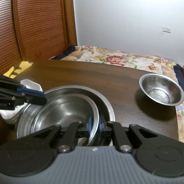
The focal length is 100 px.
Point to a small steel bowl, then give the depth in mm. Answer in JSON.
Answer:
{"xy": [159, 90], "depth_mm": 255}

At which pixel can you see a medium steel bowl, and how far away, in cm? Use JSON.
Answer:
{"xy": [66, 110], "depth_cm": 19.0}

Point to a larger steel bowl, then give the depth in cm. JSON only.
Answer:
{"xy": [106, 107], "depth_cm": 14.1}

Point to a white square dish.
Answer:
[33,84]

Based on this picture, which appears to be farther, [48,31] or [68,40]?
[68,40]

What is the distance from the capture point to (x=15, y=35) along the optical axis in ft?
2.220

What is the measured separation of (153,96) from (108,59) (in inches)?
37.30

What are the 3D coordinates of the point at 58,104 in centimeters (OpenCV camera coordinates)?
(-6.3, 2.3, 18.8)

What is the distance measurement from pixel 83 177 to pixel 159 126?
0.681 ft

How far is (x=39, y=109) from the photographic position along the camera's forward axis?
174 millimetres

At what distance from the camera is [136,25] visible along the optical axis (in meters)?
1.494

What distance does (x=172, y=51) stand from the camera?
1.413 meters

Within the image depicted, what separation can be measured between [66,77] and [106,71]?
0.139 meters

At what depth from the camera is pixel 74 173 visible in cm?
3.8

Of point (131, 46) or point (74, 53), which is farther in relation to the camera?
point (131, 46)

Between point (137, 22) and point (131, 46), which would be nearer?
point (137, 22)

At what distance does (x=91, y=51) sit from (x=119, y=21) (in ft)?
3.257

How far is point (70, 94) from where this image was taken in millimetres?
185

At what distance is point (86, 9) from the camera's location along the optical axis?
5.445ft

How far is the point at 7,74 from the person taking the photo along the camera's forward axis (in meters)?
0.656

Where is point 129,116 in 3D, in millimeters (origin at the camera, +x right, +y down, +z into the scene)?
(80, 53, 209)
